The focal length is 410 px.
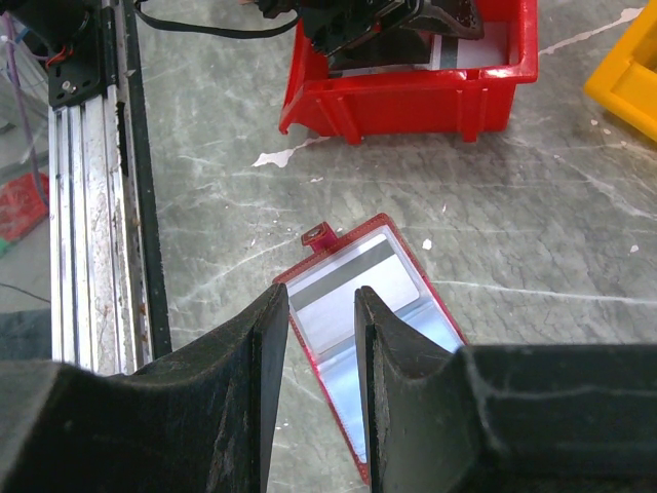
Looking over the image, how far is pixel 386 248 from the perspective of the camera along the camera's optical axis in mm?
299

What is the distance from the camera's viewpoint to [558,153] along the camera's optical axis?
285mm

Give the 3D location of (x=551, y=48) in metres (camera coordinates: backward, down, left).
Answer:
(-0.306, -0.149, -0.165)

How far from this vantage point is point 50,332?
15.11 inches

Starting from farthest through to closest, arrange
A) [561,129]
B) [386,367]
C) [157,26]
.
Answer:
[157,26] > [561,129] > [386,367]

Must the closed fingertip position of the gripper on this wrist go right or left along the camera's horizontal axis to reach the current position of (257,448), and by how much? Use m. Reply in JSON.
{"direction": "left", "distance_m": 0.017}

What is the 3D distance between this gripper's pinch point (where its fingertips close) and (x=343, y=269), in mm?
151

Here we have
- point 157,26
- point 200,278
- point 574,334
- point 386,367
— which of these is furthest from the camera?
point 157,26

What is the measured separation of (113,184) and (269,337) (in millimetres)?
348

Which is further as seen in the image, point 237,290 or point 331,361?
point 237,290

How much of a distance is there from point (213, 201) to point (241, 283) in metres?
0.082

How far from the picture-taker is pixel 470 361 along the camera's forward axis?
38 millimetres

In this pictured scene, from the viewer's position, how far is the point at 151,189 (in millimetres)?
389

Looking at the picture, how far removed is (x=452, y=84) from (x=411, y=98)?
31mm

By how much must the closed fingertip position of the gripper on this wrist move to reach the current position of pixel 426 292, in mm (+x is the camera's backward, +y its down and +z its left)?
(-135, 17, -67)

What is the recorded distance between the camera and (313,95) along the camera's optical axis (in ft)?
0.887

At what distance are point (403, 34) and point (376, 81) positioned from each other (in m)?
0.072

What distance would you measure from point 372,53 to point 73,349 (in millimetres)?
354

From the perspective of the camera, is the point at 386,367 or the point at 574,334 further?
the point at 574,334

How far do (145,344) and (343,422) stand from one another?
0.187m

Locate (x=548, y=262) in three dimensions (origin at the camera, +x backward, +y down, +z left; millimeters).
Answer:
(-269, 13, -143)

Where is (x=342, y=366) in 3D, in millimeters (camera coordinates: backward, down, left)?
(-283, 86, -4)

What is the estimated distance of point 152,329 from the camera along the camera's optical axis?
0.346 m

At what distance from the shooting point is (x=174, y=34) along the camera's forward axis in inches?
16.75

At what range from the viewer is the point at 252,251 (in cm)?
33.4

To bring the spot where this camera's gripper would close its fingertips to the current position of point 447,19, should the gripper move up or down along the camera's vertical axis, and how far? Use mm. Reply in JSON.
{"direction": "up", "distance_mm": 146}
